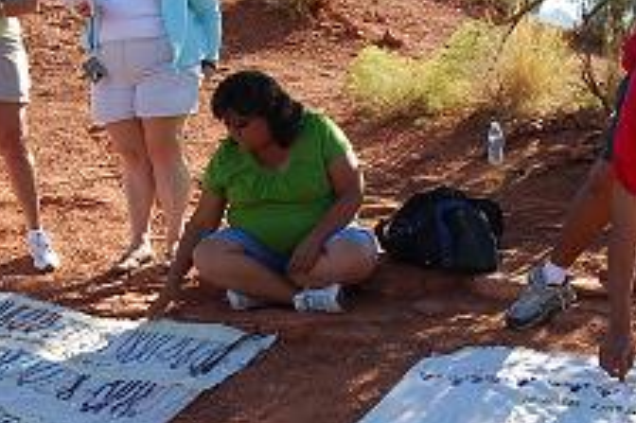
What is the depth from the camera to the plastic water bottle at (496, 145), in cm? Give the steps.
Opposite edges: (496, 120), (494, 166)
Actual size across the view ≈ 20.3 cm
Size in pixels = √((496 - 494)² + (166 - 120)²) = 46 px
Focal length ≈ 1330 px
Depth = focal length × actual size / size in pixels = 1330 × 20.3 / 46 = 586.9 cm
